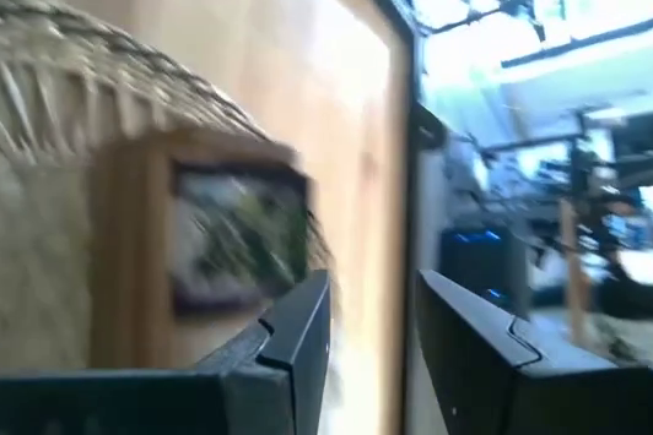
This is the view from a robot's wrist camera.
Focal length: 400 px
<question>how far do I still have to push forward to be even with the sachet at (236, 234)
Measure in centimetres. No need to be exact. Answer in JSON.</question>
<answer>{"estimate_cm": 7}</answer>
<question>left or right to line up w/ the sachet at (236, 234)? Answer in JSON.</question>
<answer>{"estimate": "left"}</answer>
